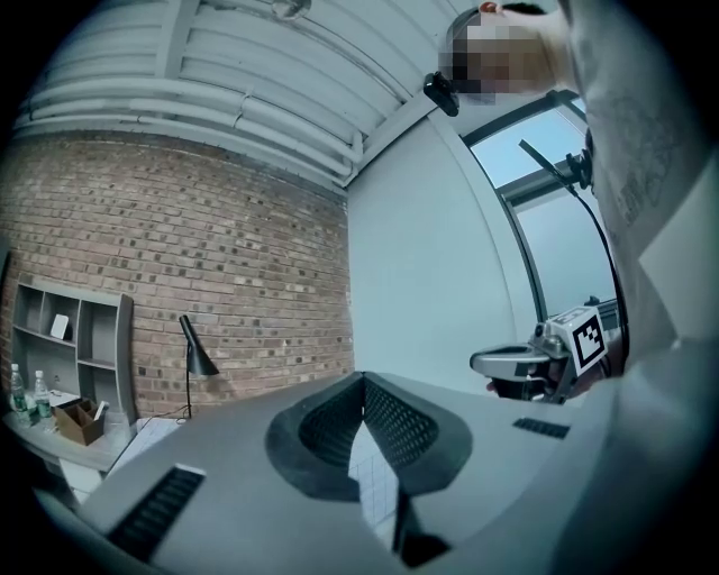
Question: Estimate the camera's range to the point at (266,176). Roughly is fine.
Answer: ~1137 mm

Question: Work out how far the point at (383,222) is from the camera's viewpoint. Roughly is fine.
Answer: ~1237 mm

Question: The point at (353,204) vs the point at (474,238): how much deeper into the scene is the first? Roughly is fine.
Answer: ~863 mm

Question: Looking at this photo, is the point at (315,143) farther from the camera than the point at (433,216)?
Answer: Yes

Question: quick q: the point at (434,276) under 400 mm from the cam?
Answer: No

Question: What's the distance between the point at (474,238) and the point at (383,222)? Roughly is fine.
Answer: ~686 mm

